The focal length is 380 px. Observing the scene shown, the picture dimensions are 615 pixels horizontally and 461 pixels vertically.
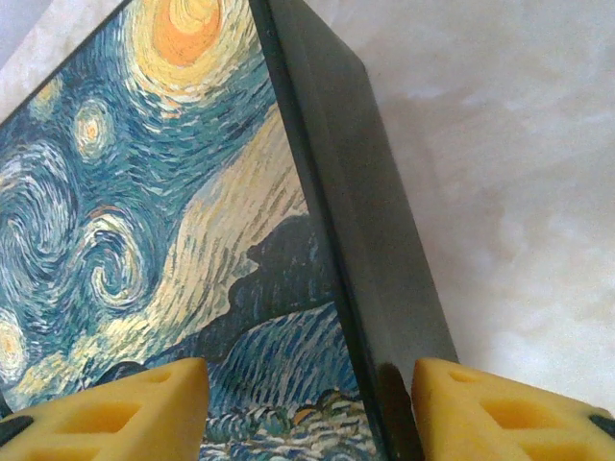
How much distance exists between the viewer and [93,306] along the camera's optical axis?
0.406ft

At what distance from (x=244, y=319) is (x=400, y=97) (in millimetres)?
116

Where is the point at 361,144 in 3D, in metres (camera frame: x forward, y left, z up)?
(0.118, -0.017, 0.028)

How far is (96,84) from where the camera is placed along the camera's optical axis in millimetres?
120

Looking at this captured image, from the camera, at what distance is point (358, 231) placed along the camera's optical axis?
9.1 centimetres

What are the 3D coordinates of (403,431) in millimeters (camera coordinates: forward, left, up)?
(81, -20, -42)

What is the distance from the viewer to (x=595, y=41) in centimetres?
12.6

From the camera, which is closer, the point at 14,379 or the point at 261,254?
the point at 261,254

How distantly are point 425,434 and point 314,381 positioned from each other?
28 millimetres

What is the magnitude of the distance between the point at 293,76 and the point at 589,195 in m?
0.11

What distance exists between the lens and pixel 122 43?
0.371 feet

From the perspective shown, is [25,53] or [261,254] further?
[25,53]

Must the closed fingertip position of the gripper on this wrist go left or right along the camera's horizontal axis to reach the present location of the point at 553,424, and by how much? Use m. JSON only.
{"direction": "right", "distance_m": 0.041}

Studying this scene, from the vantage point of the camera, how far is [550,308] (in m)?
0.13

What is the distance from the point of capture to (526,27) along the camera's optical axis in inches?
5.32

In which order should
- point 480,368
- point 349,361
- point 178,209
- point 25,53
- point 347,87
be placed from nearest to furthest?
1. point 349,361
2. point 178,209
3. point 347,87
4. point 480,368
5. point 25,53

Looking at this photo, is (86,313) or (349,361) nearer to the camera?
(349,361)

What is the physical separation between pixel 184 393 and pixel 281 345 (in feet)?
0.07

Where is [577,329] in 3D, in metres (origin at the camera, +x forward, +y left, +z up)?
(0.130, -0.093, -0.033)

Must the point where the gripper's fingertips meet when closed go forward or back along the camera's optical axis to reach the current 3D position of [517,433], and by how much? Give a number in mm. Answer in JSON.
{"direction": "back", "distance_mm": 34}

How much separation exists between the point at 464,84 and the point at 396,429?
12.7cm

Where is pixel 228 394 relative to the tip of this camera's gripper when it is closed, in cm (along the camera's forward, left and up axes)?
(0.2, 2.1, -0.5)

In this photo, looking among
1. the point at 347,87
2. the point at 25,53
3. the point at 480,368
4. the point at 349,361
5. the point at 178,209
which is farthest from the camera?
the point at 25,53

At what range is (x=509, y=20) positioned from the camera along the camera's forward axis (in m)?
0.14

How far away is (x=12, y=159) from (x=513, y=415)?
187 millimetres

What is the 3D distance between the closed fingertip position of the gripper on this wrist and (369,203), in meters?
0.05

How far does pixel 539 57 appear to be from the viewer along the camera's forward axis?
13.3 cm
